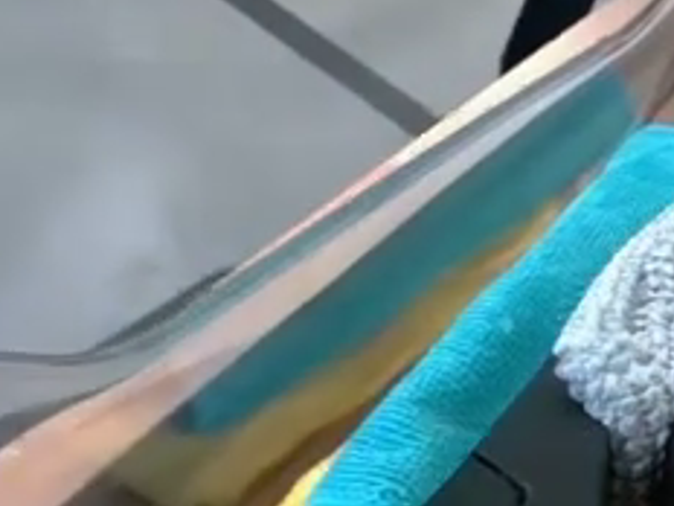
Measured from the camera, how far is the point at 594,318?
0.308 ft

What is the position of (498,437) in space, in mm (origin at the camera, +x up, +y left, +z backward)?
(-15, -13, -77)

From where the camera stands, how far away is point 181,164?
1.426 m

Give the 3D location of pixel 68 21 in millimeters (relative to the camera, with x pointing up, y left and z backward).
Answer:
(363, 407, -1581)

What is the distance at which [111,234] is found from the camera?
132.9 centimetres

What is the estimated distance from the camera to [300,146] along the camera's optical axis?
1480mm

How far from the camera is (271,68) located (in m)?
1.584

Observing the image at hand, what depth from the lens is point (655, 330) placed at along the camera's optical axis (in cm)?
9.0

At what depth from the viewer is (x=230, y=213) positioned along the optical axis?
137.8 centimetres

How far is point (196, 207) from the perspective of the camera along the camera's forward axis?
1.376 meters

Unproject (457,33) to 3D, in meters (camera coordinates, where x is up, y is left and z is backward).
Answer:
(0.404, -0.224, -1.719)

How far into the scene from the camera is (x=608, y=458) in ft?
0.244
